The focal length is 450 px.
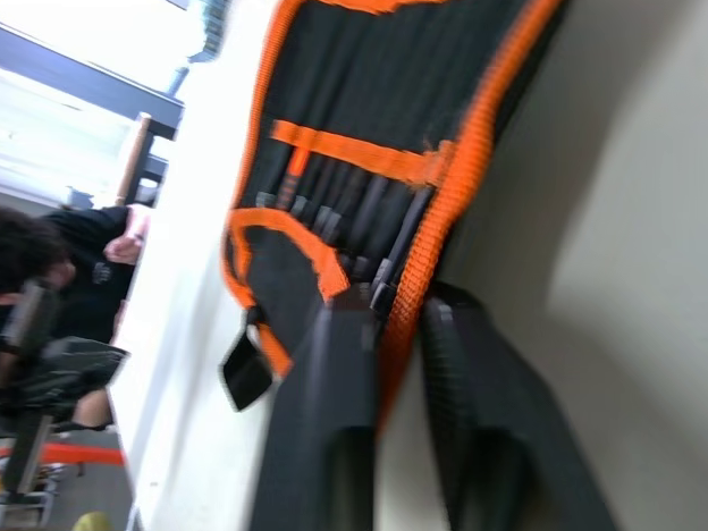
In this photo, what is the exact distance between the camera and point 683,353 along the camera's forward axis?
0.240 feet

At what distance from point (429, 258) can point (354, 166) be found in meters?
0.07

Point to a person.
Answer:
(32, 278)

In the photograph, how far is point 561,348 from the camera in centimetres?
8.9

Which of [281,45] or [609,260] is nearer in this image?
[609,260]

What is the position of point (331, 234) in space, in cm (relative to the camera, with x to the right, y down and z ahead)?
(-0.8, -1.1, 15.0)

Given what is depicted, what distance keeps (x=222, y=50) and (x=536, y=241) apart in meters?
0.51

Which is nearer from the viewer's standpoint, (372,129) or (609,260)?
(609,260)

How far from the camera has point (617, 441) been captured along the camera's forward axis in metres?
0.08

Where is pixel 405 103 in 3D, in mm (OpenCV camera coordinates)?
(15, -47, 130)

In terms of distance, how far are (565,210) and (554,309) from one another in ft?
0.07

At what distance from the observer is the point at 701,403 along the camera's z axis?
7.0 centimetres

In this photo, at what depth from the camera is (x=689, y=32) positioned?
8.3cm

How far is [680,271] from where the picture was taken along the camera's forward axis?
0.251 ft

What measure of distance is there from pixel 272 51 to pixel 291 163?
6.6cm

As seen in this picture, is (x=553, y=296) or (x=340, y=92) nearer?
(x=553, y=296)

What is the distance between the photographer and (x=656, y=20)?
0.288ft

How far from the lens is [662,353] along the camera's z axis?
0.08 meters
